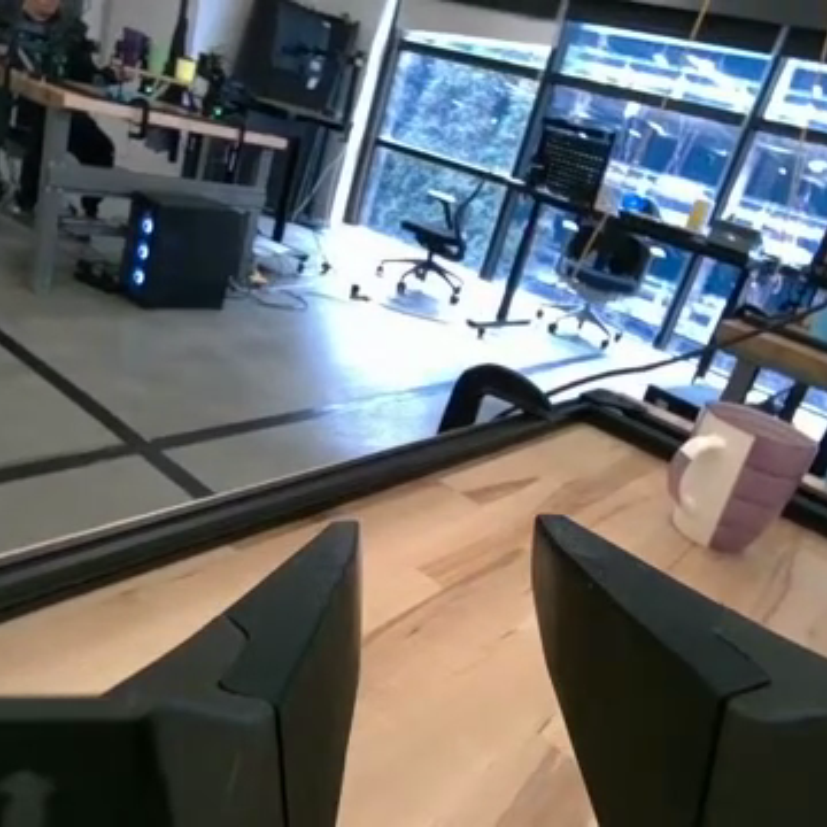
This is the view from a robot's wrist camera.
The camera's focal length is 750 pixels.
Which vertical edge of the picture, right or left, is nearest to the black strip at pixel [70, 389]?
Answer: left
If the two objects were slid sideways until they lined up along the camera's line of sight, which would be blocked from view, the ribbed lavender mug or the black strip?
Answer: the black strip
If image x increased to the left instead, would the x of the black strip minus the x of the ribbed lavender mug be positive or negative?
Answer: positive
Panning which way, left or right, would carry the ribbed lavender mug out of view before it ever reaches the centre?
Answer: left
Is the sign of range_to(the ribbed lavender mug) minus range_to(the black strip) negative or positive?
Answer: negative
